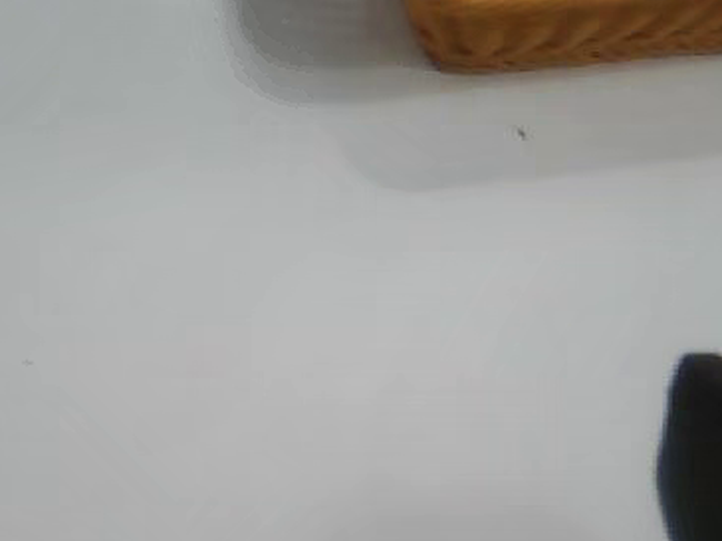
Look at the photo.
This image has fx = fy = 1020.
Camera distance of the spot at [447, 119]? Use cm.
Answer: The spot at [447, 119] sits about 42.6 centimetres away.
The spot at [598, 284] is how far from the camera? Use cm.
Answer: Approximately 38.8 centimetres.
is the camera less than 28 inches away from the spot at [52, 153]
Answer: yes
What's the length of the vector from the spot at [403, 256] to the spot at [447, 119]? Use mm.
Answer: Looks like 71 millimetres.
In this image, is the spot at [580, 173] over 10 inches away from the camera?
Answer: yes
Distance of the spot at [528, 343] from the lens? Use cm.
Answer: I'd estimate 37.4 centimetres.
